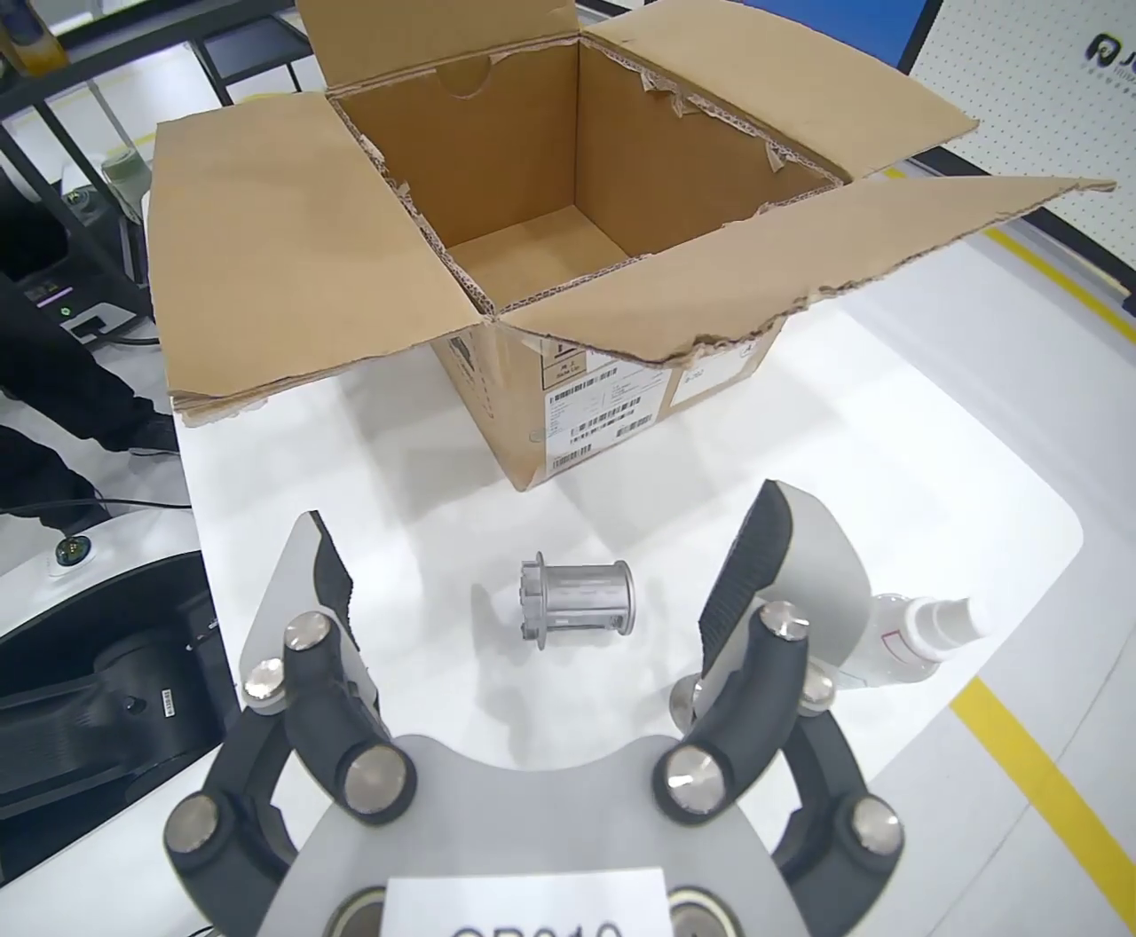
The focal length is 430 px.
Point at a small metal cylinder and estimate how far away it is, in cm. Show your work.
Pixel: (557, 596)
Opposite edges: (520, 601), (634, 601)
Size in pixels = 634 - 520 = 114 px
Real size ≈ 6.1 cm
Distance from the camera = focal length * real size / size in pixels = 430 * 6.1 / 114 = 23.0 cm
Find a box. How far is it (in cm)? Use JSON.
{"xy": [601, 219], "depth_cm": 45.4}
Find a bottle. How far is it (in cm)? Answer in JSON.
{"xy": [909, 635], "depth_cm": 16.8}
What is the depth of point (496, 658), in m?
0.269
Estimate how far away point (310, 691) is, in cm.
6.9
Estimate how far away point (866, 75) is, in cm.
27.8
